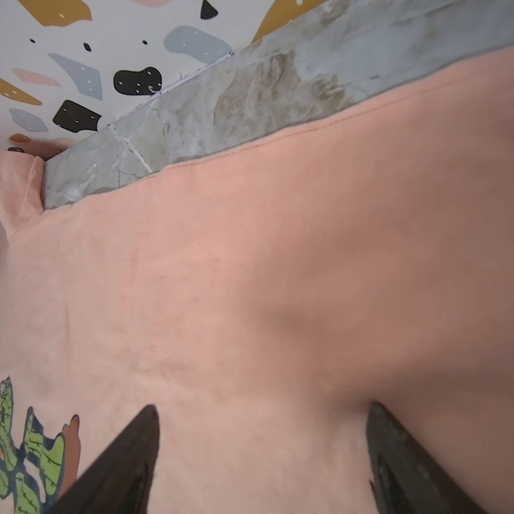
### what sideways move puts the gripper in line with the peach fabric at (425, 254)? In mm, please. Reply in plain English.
The side-to-side move that centers the gripper on the peach fabric at (425, 254) is 56 millimeters to the right.

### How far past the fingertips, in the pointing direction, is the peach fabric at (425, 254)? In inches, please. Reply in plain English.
Looking down the gripper's axis, the fingertips are behind the peach fabric at (425, 254) by 1.0 inches.

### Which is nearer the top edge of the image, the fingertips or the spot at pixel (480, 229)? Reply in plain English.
The spot at pixel (480, 229) is closer to the top edge than the fingertips.

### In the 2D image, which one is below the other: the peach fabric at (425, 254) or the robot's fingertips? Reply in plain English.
In the 2D image, the robot's fingertips are below the peach fabric at (425, 254).

